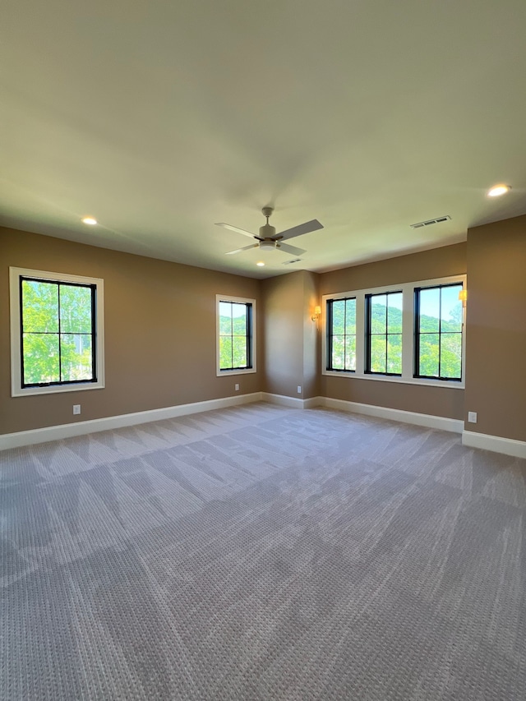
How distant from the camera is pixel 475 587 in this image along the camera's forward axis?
5.76 ft

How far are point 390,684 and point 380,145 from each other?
3114 millimetres

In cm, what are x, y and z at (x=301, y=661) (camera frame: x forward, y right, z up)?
(135, 17, -140)

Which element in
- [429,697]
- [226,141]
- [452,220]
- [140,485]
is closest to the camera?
[429,697]

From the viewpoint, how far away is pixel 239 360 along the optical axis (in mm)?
6738

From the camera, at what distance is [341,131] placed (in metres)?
2.08

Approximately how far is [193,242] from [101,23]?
298 cm

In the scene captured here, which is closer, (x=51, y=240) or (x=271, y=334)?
(x=51, y=240)

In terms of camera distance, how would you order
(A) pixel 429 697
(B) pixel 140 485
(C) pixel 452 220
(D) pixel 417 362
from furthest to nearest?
(D) pixel 417 362
(C) pixel 452 220
(B) pixel 140 485
(A) pixel 429 697

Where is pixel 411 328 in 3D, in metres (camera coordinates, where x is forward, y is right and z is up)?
(5.02, 2.50, 0.37)

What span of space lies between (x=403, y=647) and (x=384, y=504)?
127cm

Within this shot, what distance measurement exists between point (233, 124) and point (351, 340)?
466cm

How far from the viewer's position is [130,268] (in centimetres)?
496

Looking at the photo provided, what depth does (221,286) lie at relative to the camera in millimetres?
6223

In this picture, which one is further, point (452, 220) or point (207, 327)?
point (207, 327)

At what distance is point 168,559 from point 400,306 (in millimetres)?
4919

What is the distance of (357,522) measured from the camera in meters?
2.36

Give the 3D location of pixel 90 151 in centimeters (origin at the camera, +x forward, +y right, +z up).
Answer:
(229, -133, 153)

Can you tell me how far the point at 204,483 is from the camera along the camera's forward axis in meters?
2.99

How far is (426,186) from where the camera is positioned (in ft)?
9.31

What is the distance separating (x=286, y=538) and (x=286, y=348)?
4518 millimetres

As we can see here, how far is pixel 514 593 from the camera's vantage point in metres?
1.70

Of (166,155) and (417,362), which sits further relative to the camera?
(417,362)
